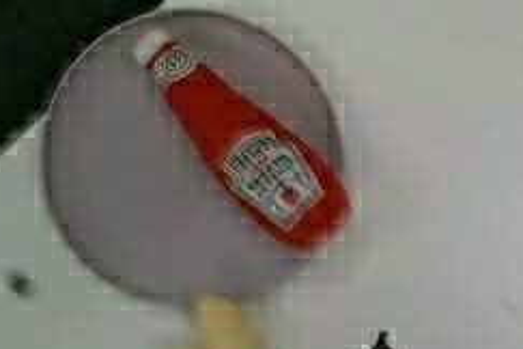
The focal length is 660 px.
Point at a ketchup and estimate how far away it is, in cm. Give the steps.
Position in the image: (246, 162)
Opposite edges: (139, 40), (333, 234)
Size in the image = sqrt((333 - 139)**2 + (234 - 40)**2) = 274 px
Physical size ~ 22.4 cm
Distance from the camera = focal length * physical size / size in the image = 660 * 22.4 / 274 = 54.0 cm
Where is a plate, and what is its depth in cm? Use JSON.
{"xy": [112, 205], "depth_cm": 54.4}
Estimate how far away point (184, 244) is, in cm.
55.1
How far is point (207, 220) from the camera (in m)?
0.554
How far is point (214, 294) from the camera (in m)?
0.549
